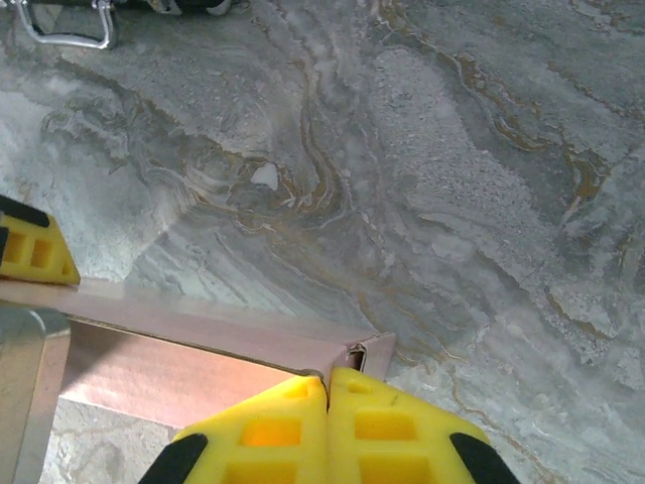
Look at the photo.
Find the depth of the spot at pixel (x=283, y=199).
Somewhere near 27.0 centimetres.
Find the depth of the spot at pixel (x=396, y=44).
Somewhere near 27.8 centimetres.
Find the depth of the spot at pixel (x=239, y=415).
Somewhere near 7.1 centimetres.
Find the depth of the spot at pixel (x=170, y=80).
Somewhere near 32.1 centimetres.
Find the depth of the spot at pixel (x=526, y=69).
Somewhere near 25.1 centimetres.
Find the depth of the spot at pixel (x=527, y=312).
Somewhere near 21.7 centimetres.
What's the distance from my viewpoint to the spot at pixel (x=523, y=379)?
20.9 centimetres, roughly.
